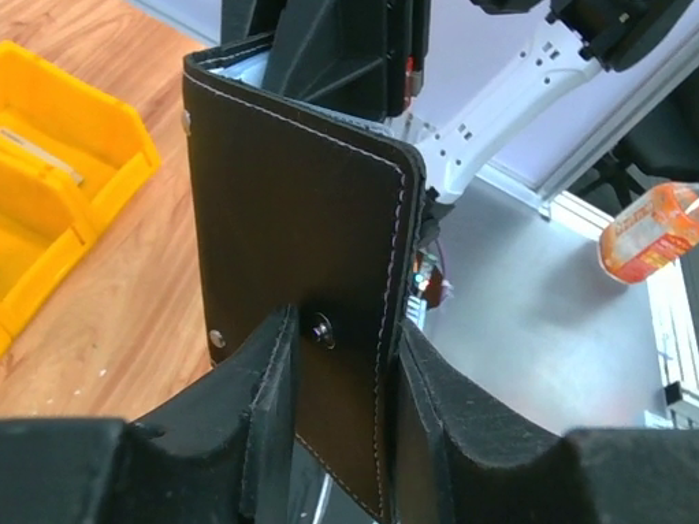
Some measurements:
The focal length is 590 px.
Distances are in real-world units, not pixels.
Measured point to point, the spot at pixel (259, 439) and the spot at pixel (365, 149) are 57 millimetres apart.
The camera sees the spot at pixel (453, 285) at a depth of 760 millimetres.
The spot at pixel (259, 439) appears at a camera distance of 78 millimetres.
The spot at pixel (75, 438) lies at a distance from the spot at pixel (304, 296) of about 103 millimetres.
